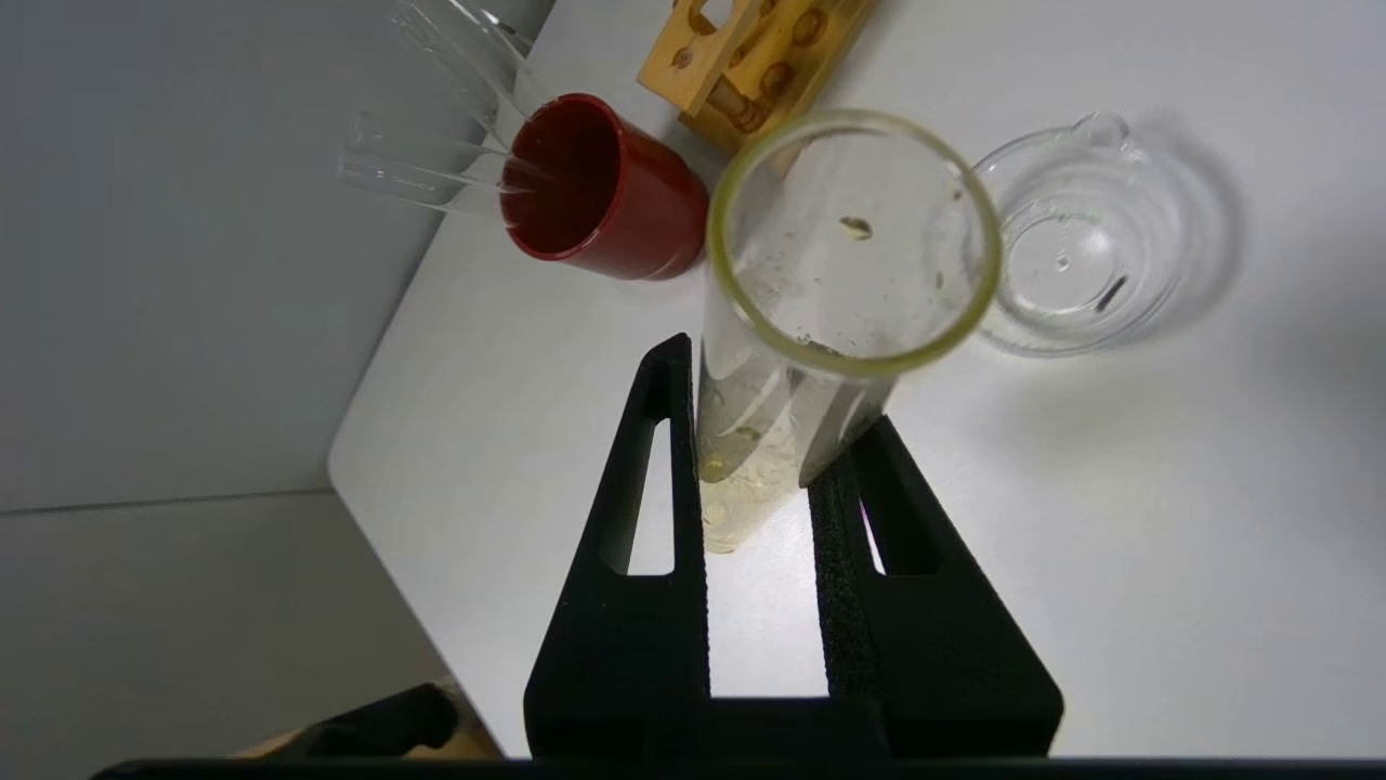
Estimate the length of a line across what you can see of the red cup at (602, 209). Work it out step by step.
Actual size ~ 7.2 cm
Opposite edges: (588, 268), (624, 120)
Apparent size = sqrt((624 - 588)**2 + (268 - 120)**2) = 152 px
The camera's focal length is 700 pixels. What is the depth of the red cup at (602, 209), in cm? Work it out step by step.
Distance = focal length * actual size / apparent size = 700 * 7.2 / 152 = 33.2 cm
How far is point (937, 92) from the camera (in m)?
0.334
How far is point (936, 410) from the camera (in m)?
0.327
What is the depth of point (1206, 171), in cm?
27.6
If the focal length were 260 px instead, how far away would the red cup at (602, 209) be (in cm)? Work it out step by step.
Distance = focal length * actual size / apparent size = 260 * 7.2 / 152 = 12.3 cm
